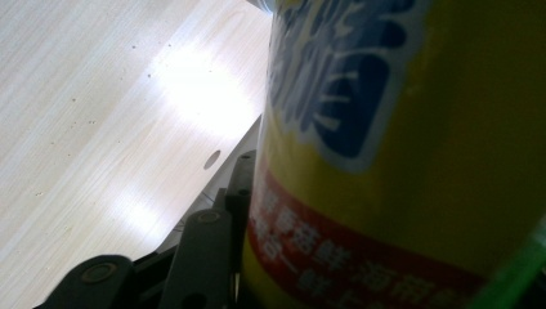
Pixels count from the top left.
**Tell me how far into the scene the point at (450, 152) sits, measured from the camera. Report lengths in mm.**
47 mm

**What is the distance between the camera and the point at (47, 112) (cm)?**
20.2 cm

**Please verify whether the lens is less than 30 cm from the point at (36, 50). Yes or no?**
yes

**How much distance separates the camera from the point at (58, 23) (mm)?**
169 mm

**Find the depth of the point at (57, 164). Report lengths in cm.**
24.3 cm

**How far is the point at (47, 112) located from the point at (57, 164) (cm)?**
6.2 cm

